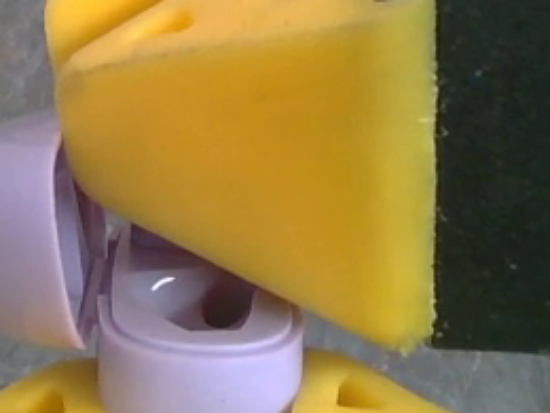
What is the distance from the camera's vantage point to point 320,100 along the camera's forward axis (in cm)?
6.8

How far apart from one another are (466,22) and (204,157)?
26 millimetres

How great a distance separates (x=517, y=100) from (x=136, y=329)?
0.04m

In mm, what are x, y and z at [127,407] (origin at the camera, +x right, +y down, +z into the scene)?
(-13, 18, 76)

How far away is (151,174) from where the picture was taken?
3.14 inches

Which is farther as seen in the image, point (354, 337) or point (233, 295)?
point (354, 337)

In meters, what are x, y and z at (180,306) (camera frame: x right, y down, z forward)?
(-0.009, 0.010, 0.084)

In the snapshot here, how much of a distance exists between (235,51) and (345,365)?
0.04 metres

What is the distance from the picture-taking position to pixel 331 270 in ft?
0.26

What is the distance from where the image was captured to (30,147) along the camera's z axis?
0.08 m

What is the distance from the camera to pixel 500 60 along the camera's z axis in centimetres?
6.6

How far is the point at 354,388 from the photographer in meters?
0.08

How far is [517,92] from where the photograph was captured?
0.07 metres

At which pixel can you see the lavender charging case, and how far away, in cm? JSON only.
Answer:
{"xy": [193, 403], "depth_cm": 7.5}

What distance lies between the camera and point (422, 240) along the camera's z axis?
75 millimetres

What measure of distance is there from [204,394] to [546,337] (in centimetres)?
3.4

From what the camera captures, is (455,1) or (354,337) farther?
(354,337)
